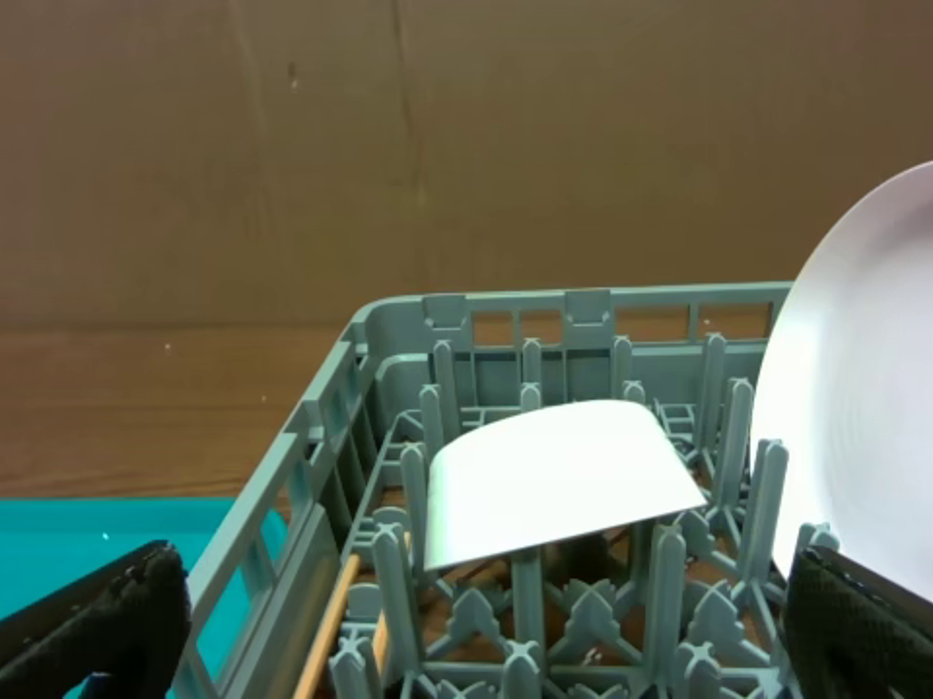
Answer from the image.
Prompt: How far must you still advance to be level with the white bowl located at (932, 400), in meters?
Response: 0.152 meters.

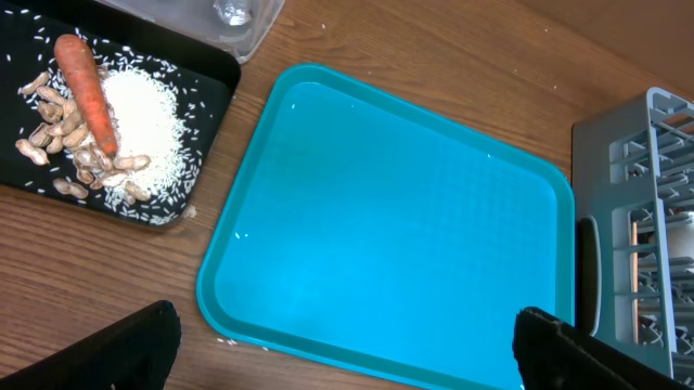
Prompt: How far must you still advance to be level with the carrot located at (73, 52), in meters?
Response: 0.267 meters.

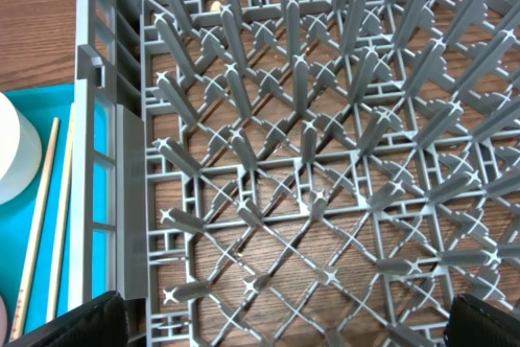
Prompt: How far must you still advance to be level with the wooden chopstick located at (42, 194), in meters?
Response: 0.217 meters.

